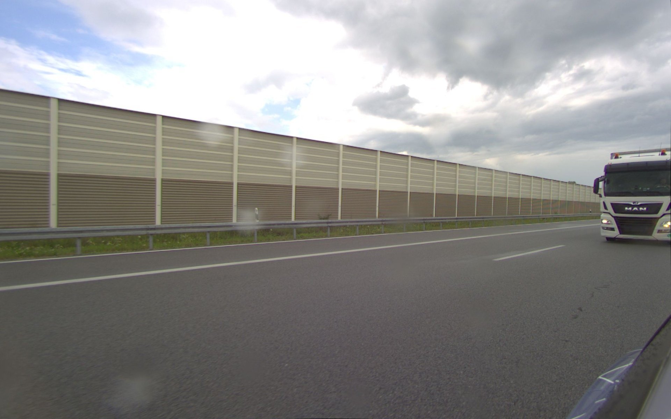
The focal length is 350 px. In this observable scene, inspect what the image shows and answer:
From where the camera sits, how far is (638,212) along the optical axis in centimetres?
1424

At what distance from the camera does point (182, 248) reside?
11419 mm

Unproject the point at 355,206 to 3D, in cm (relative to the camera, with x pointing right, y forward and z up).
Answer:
(186, 2580, -5)

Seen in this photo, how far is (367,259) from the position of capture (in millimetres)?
9406

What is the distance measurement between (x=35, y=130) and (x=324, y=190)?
600 inches

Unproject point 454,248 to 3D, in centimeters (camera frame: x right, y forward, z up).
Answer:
(424, 1190, -143)

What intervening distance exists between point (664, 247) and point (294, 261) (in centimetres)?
1357

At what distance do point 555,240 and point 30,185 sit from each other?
21.8 m

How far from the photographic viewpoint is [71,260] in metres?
8.97

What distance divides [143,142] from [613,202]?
21420mm

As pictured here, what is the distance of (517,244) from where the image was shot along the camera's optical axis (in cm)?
1308

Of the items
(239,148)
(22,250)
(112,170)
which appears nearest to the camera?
(22,250)

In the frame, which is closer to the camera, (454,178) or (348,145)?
(348,145)

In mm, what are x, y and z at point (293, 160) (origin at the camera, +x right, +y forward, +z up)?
(-2420, 22154, 2776)

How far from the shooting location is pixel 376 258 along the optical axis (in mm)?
9565

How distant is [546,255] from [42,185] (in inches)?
743

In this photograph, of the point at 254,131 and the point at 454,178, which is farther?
the point at 454,178

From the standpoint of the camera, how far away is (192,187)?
1808 cm

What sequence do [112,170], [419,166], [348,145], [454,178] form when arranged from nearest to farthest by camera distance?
1. [112,170]
2. [348,145]
3. [419,166]
4. [454,178]

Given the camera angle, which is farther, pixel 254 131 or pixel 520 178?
pixel 520 178

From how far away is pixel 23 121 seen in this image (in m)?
13.9

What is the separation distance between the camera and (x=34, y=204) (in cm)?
1407

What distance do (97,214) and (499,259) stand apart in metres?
16.2
